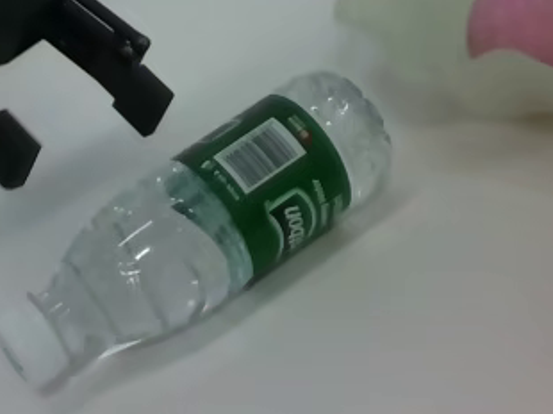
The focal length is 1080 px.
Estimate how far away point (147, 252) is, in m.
0.419
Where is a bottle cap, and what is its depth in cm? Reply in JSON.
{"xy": [31, 345], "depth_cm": 41.1}
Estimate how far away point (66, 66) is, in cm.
67.8
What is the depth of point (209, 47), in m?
0.640
